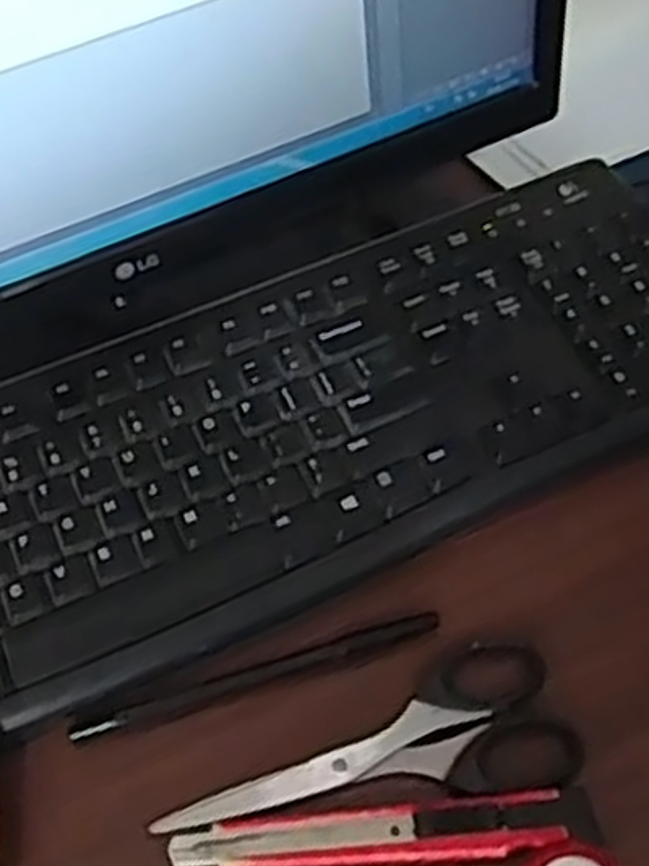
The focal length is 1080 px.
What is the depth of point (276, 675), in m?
0.418
